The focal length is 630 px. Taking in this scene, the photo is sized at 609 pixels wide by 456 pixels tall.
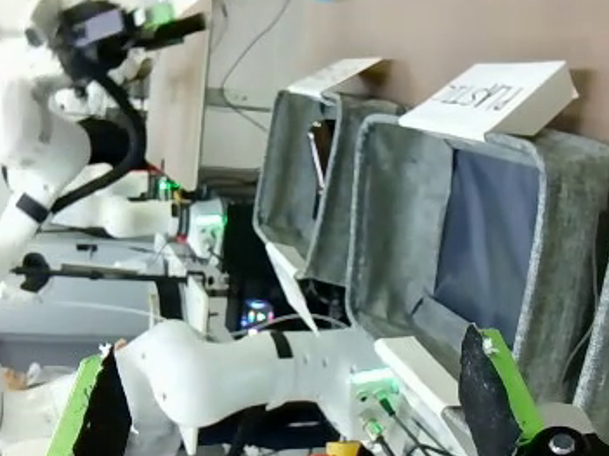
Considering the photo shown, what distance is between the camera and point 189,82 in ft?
6.705

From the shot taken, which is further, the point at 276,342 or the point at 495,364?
the point at 276,342

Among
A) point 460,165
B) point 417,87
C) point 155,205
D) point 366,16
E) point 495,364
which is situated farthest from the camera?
point 155,205

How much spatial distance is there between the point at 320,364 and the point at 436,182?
1.359 feet

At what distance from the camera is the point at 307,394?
38.14 inches

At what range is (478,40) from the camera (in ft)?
1.994

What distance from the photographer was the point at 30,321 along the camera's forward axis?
16.447 feet

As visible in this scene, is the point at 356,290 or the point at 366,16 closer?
the point at 356,290

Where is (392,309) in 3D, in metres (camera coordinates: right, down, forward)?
(0.097, 0.089, 0.683)

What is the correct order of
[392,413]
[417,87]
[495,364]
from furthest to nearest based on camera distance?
1. [392,413]
2. [417,87]
3. [495,364]

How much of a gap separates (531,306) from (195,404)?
1.919 ft

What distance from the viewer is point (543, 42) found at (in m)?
0.515

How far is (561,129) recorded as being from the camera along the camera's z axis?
0.499 m

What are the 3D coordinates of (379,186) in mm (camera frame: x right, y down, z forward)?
(79, -43, 661)

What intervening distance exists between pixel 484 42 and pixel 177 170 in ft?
5.414

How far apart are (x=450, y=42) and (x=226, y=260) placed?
1.491m

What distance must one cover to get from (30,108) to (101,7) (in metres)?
0.154

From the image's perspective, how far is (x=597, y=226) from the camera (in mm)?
405

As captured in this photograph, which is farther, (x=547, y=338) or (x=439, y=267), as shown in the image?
(x=439, y=267)

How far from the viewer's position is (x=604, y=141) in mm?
455

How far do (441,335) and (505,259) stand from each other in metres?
0.119

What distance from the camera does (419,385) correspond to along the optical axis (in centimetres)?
53.0

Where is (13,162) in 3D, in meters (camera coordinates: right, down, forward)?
(-0.370, -0.083, 0.743)
